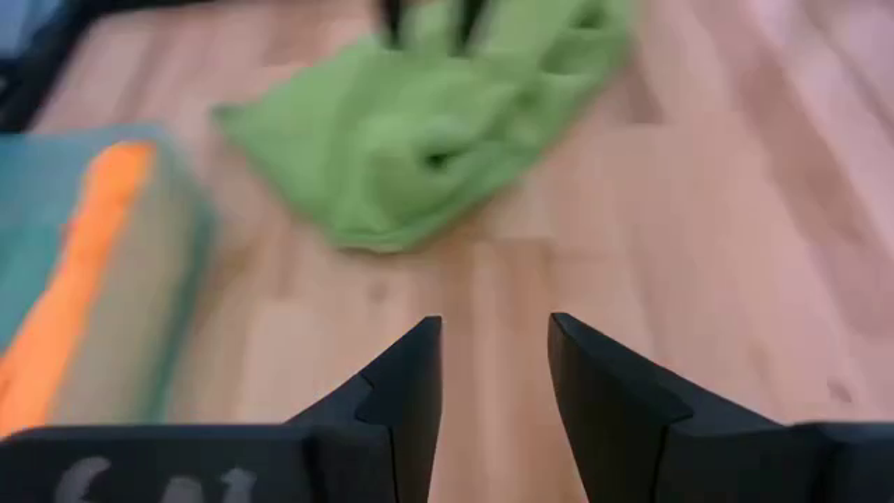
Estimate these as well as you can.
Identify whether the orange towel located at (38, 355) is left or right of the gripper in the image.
Left.
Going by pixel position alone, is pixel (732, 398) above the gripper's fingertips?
No.
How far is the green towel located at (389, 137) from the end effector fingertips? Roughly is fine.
183 mm.
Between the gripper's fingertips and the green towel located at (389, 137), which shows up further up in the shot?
The green towel located at (389, 137).
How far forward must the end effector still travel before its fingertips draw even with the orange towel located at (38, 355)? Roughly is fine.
87 mm.
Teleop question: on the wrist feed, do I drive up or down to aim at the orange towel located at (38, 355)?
Down.
